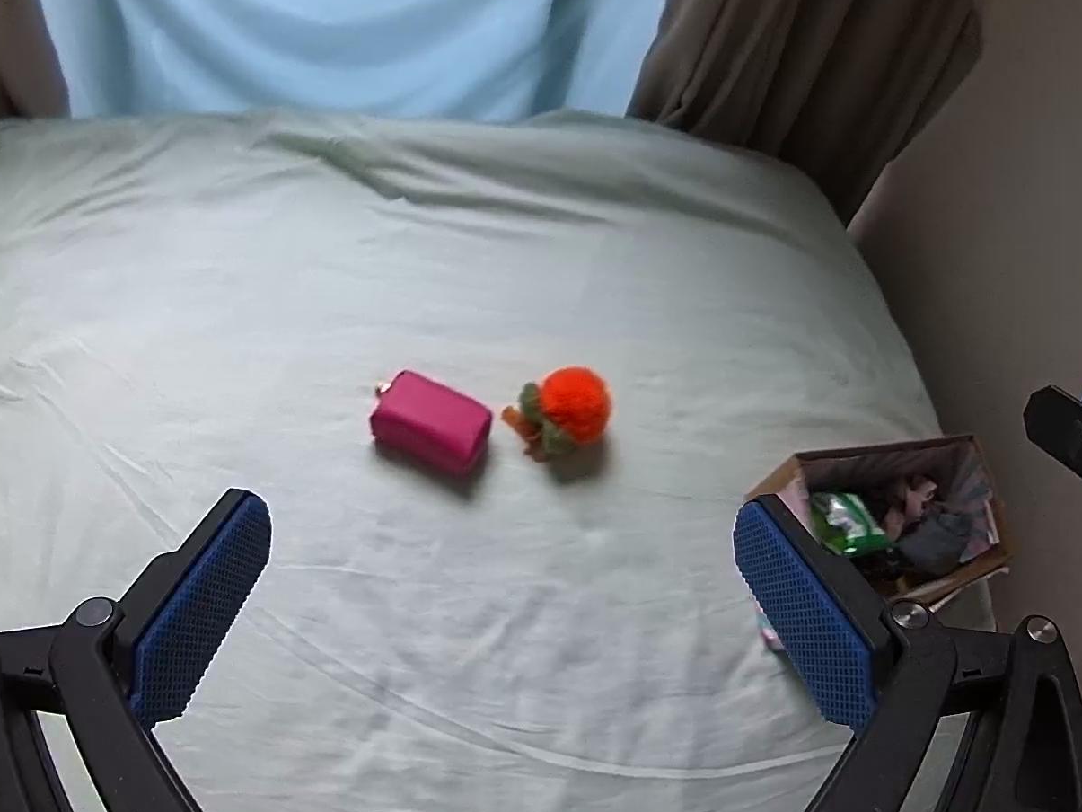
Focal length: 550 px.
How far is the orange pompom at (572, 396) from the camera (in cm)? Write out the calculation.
Actual size ≈ 7.0 cm
Endpoints: (548, 375), (605, 425)
Apparent size = √((605 − 548)² + (425 − 375)²) = 76 px
Depth = focal length × actual size / apparent size = 550 × 7.0 / 76 = 50.7 cm
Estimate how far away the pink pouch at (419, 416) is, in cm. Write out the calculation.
Actual size ≈ 10.5 cm
Endpoints: (379, 398), (484, 447)
Apparent size = √((484 − 379)² + (447 − 398)²) = 116 px
Depth = focal length × actual size / apparent size = 550 × 10.5 / 116 = 49.8 cm
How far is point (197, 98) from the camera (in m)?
0.843
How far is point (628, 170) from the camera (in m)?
0.775
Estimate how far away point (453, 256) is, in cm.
67.5
